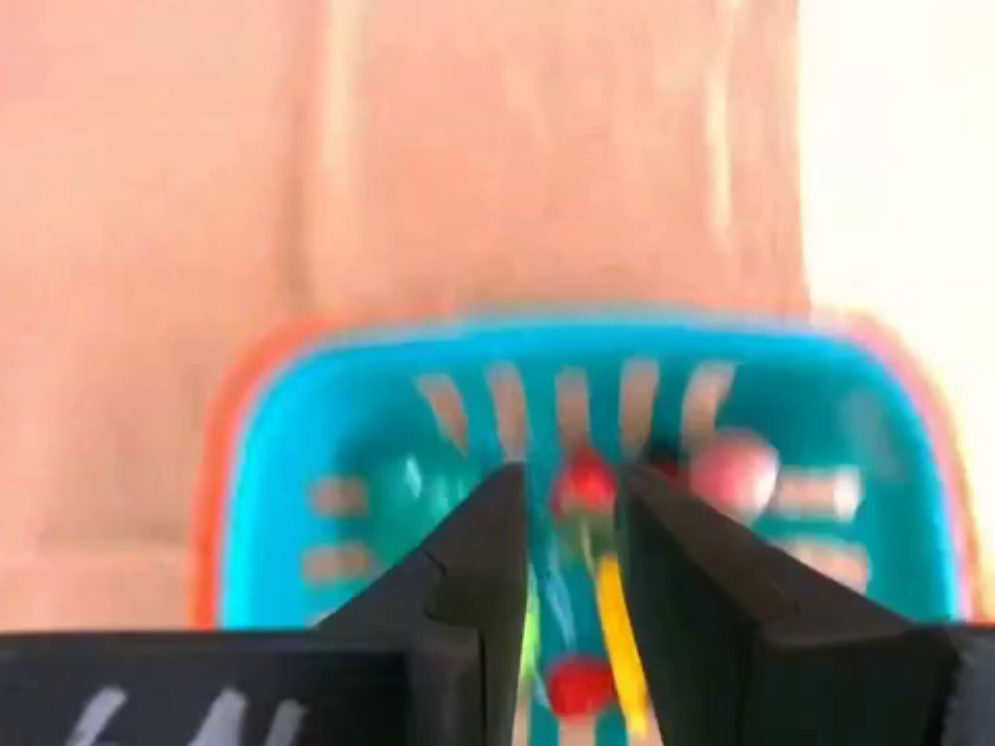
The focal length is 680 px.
gripper to the small red tomato at [581, 686]: go left or go right? Use a full sentence.
Answer:
To reach the small red tomato at [581, 686], the hand has to go right.
Vertically, in the gripper's view, how far is the small red tomato at [581, 686] from the jaws' center line, in cm? No need to be exact. Use a full sentence.
Answer:
Seen from the wrist camera, the small red tomato at [581, 686] sits off the gripper axis vertically, at 15 cm down.
What's the z-distance of the small red tomato at [581, 686] from the camera, in cm? No need to be exact. Use a full sentence.
Answer:
The estimated depth of the small red tomato at [581, 686] from the camera is 26 cm.
